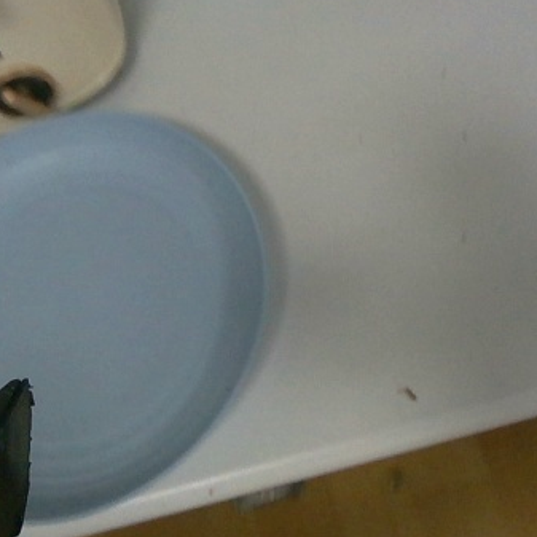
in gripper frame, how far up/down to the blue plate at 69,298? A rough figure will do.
0.13 metres down
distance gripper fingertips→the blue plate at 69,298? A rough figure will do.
0.26 metres
